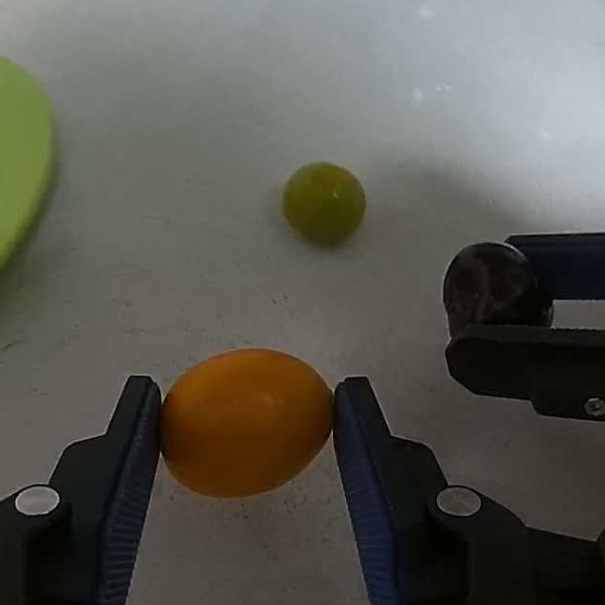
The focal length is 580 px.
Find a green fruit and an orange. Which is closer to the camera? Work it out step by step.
Green fruit: pixel (324, 197), depth ~ 19.5 cm
Orange: pixel (245, 420), depth ~ 11.1 cm
Depths: 11.1 < 19.5
Closer to the camera: orange
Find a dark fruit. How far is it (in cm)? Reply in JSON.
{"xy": [492, 283], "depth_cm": 13.6}
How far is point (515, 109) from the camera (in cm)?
27.2
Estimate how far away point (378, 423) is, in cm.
10.1
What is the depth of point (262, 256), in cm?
20.4
